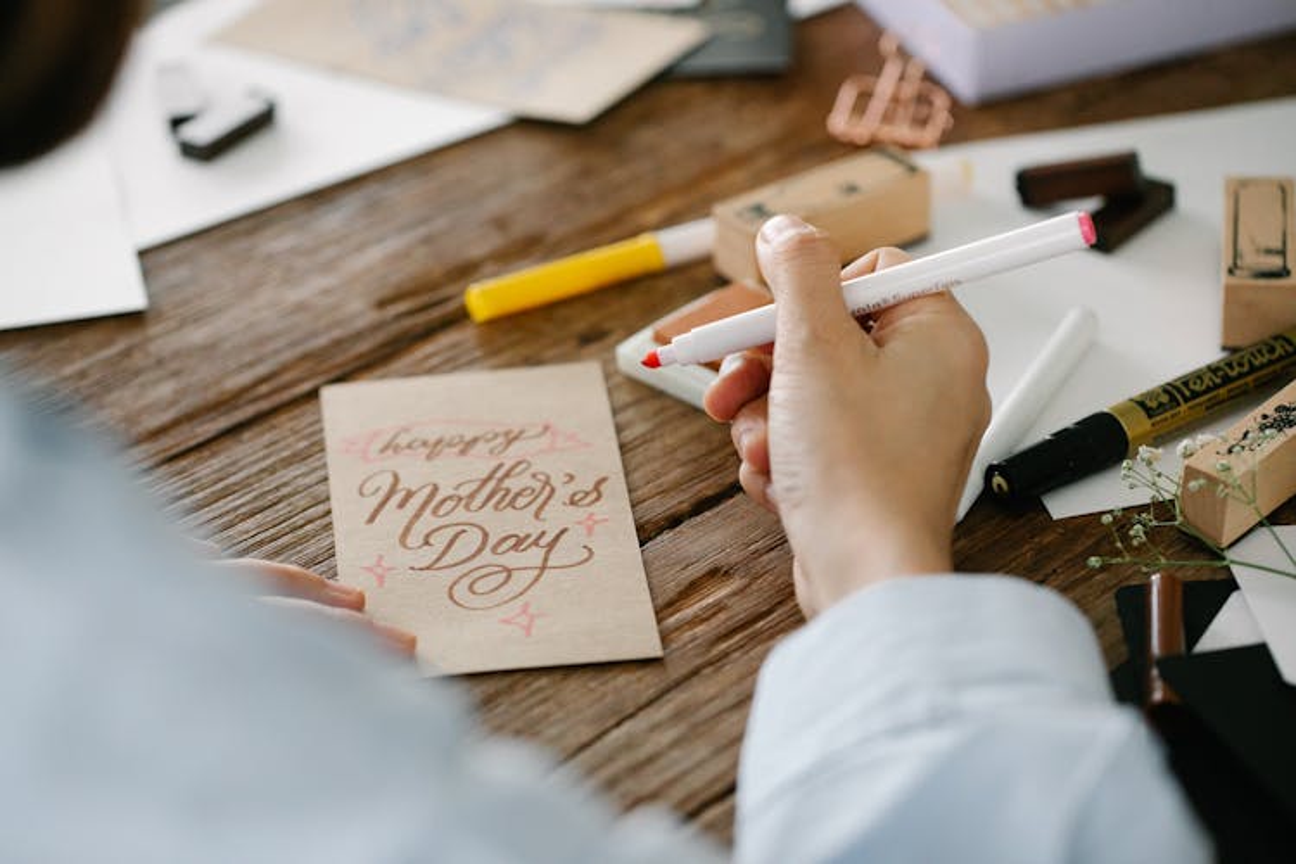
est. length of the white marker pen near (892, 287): 5 inches
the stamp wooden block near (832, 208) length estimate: 3 inches
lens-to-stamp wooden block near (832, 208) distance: 29 inches
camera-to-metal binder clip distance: 33 inches
